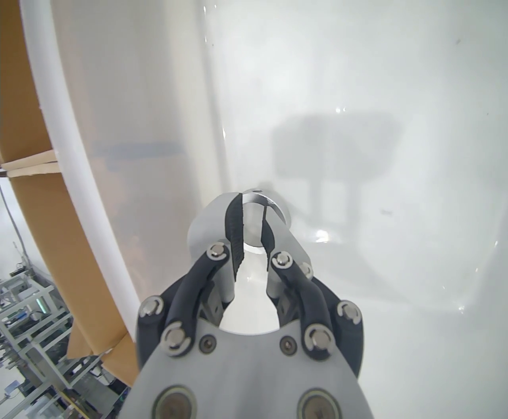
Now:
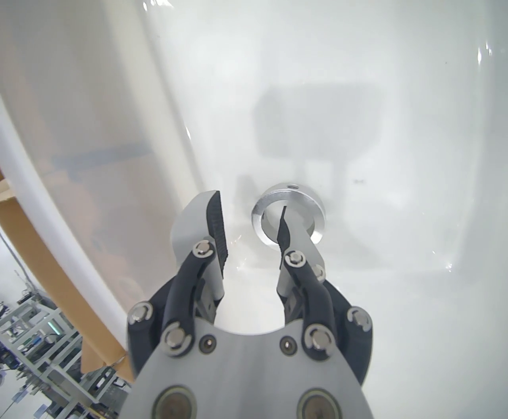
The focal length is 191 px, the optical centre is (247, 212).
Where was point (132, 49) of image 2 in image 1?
[185, 52]
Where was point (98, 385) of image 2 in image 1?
[74, 371]
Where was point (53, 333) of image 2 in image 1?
[40, 311]
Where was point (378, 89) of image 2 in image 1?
[419, 127]
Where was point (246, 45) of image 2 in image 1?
[297, 66]
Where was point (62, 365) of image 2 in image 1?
[42, 344]
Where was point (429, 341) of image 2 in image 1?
[428, 380]
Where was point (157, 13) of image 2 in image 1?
[216, 22]
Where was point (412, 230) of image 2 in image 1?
[431, 267]
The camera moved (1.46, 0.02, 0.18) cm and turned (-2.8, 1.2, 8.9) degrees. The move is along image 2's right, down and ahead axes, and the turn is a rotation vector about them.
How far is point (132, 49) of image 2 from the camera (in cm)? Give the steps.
In image 1: (185, 52)
Lens distortion: too large to triangulate
Depth ≈ 12.5 cm
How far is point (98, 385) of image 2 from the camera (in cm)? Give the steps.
In image 1: (74, 371)
Lens distortion: too large to triangulate
Depth ≈ 300.2 cm
